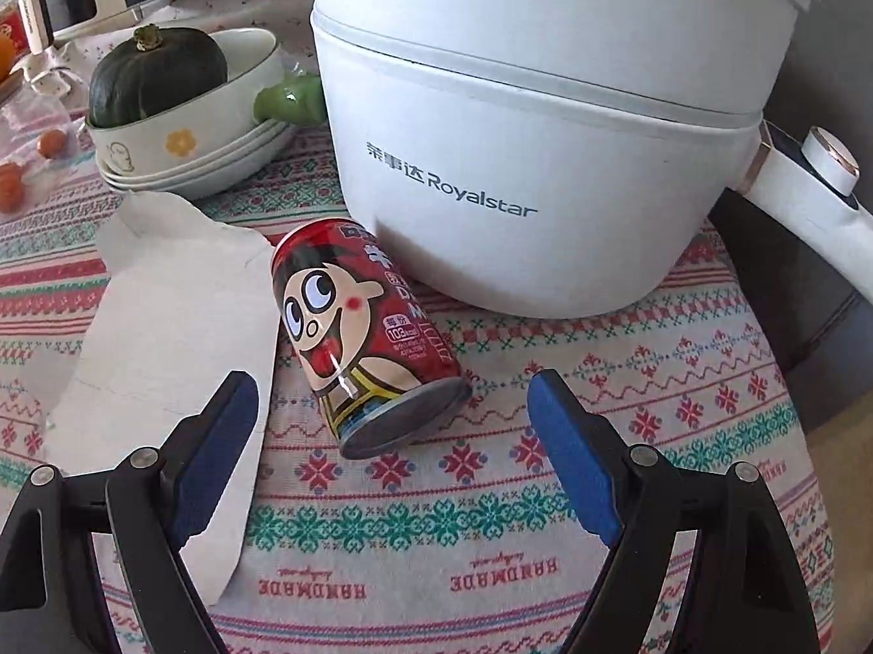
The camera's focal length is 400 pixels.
Query: To slide the paper at (164, 331) toward the centre of the photo, which side of it should you push on, right or left?
Result: left
Query: To drop the paper at (164, 331) out of the shot soonest, which way should the camera pan, left or right?
Result: right
